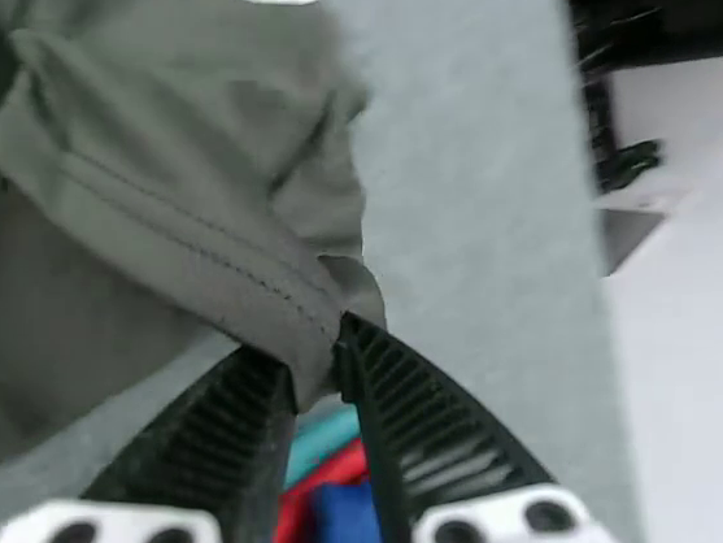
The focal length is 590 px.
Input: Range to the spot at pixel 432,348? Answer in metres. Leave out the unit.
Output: 0.362
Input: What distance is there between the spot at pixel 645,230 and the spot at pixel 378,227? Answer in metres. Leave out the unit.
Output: 1.010
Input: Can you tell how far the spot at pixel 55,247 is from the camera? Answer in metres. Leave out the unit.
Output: 0.212
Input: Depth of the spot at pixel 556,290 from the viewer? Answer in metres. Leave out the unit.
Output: 0.438
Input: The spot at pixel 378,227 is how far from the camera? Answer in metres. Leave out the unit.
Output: 0.323
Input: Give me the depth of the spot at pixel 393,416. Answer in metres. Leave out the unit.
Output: 0.100
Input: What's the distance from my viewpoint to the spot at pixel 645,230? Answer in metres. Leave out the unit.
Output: 1.164
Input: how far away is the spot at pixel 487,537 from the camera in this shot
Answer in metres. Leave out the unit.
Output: 0.074
